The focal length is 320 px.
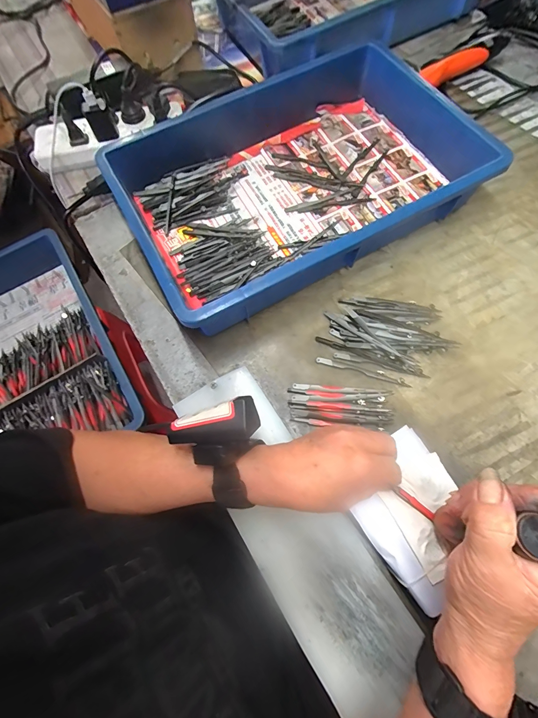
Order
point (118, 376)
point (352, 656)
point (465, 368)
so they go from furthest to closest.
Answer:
1. point (118, 376)
2. point (465, 368)
3. point (352, 656)

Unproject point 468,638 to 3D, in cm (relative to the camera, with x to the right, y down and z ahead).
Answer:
(11.8, 16.5, 19.2)

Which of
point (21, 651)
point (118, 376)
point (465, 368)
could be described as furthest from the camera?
point (118, 376)

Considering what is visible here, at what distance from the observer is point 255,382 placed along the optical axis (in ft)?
1.217

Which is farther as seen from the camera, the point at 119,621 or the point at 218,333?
the point at 218,333

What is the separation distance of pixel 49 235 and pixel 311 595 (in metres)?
0.670

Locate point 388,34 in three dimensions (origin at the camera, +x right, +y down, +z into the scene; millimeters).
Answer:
(195, -531, 532)

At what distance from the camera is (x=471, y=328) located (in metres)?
0.390

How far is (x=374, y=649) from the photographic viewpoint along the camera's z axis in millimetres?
277

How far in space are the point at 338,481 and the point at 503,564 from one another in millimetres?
102

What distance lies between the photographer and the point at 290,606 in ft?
0.962

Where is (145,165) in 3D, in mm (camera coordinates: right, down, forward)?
(-165, -259, 435)

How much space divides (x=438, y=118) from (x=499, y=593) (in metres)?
0.519

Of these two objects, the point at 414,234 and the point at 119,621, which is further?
the point at 414,234

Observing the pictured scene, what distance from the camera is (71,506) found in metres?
0.231

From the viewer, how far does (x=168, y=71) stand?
53.6cm

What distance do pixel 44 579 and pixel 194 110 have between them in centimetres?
51.1

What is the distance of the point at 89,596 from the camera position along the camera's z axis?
0.182m

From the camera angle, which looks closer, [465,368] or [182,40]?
[465,368]

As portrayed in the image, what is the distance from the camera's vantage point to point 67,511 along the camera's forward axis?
0.738 ft

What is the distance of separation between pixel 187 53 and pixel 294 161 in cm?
28.8

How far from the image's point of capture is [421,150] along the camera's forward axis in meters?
0.472

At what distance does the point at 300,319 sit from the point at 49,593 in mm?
326
